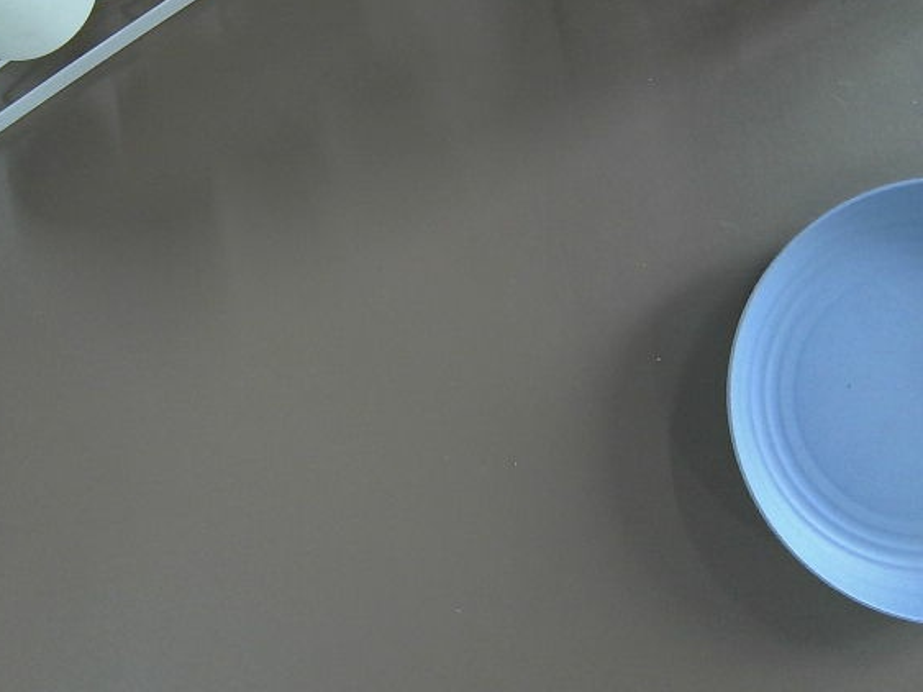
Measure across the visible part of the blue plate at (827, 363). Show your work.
Real span ≈ 18.6 cm
Opposite edges: (825, 215), (825, 579)
Span in the image = 579 − 215 = 364 px
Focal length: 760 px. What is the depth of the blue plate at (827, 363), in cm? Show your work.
Depth = focal length × real span / span in the image = 760 × 18.6 / 364 = 38.8 cm
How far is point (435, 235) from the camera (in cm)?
42.4
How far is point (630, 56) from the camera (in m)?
0.43
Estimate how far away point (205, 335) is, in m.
0.42
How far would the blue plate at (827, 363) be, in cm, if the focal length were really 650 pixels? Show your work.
Depth = focal length × real span / span in the image = 650 × 18.6 / 364 = 33.2 cm
